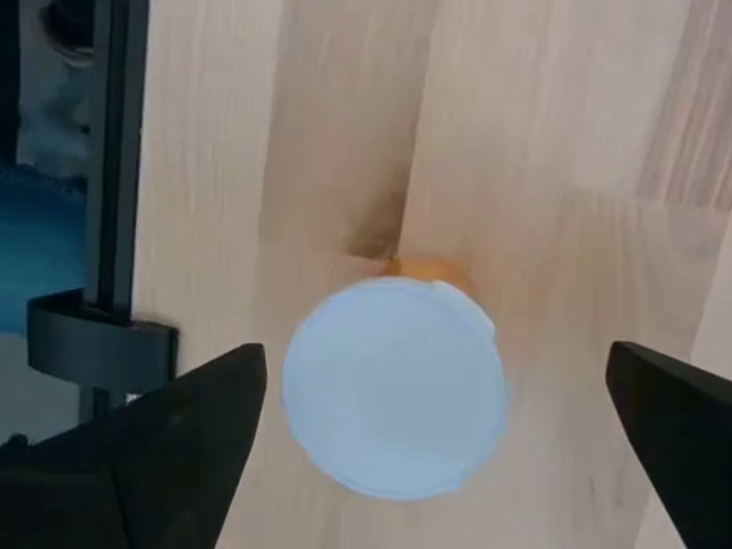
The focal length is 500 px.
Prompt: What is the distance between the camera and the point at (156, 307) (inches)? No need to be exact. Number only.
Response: 7

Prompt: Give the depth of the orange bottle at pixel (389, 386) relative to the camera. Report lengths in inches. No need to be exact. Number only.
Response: 4

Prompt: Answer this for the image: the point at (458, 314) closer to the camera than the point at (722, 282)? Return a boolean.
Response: true

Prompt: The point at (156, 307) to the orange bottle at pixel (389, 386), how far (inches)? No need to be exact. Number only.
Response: 5

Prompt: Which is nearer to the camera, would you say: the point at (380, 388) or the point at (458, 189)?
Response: point at (380, 388)

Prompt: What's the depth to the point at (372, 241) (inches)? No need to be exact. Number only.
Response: 6

